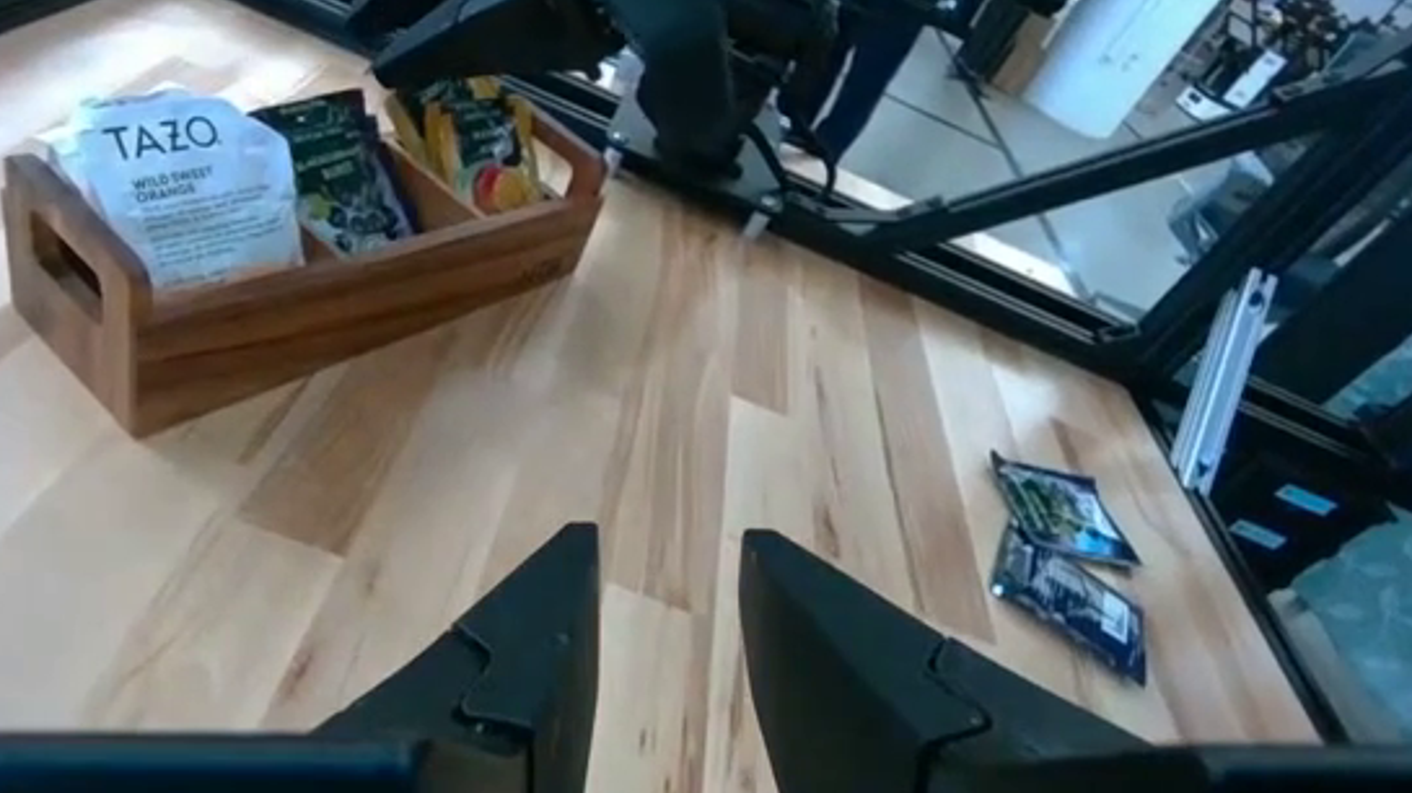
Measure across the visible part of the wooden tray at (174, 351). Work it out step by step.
Actual span ≈ 24.8 cm
Edges: (13, 300), (578, 258)
Apparent span = √((578 - 13)² + (300 - 258)²) = 567 px
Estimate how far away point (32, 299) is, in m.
0.287
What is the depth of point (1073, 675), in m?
0.366
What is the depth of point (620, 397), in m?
0.392
